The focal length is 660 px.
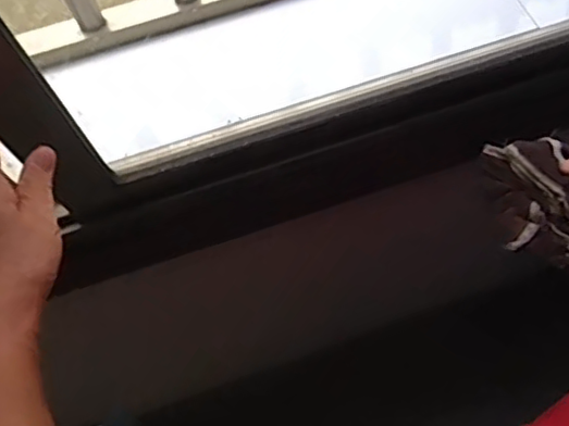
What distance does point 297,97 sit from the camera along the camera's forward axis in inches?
32.24

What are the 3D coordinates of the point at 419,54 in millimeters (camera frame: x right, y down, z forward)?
(167, -196, 802)

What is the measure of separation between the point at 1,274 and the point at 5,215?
39mm

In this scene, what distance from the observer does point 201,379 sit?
129.4 cm

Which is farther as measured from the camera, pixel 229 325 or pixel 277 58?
pixel 229 325

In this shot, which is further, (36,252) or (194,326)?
(194,326)

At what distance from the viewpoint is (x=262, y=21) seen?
2.564 ft

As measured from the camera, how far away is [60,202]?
606 mm

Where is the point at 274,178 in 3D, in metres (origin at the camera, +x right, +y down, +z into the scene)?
(-0.010, -0.034, 0.661)

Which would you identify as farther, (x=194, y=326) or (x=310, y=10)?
(x=194, y=326)

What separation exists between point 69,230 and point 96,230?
2.9cm

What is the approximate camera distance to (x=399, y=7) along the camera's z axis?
2.599 feet

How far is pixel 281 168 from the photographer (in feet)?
2.154

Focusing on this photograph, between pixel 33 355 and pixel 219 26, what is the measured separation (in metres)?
0.490

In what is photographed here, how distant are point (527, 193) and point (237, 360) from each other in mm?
841

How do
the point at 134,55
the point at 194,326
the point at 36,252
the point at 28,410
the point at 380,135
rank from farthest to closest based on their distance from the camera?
the point at 194,326 → the point at 134,55 → the point at 380,135 → the point at 36,252 → the point at 28,410

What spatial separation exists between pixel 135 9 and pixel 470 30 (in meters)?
0.393

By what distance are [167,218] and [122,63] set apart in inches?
8.29

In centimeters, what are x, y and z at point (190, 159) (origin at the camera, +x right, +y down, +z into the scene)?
(-8.7, -5.0, 61.8)

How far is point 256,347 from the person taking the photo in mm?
1228

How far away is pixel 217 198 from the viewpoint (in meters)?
0.667

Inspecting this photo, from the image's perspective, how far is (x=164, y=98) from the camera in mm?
791

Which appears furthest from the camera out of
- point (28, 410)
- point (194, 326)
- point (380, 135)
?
point (194, 326)
